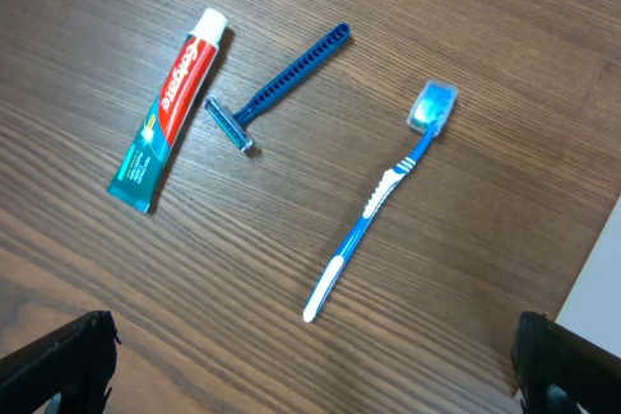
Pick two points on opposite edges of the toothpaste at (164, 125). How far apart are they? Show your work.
Physical size ≈ 14.3 cm
Endpoints: (126, 202), (220, 14)
Size in the image = √((220 − 126)² + (202 − 14)²) = 210 px
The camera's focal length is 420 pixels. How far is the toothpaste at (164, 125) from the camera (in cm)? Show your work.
Depth = focal length × physical size ÷ size in the image = 420 × 14.3 ÷ 210 = 28.6 cm
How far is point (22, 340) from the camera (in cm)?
28.2
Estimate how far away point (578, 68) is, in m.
0.293
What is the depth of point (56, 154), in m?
0.291
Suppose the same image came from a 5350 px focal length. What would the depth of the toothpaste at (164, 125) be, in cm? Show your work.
Depth = focal length × physical size ÷ size in the image = 5350 × 14.3 ÷ 210 = 364.3 cm
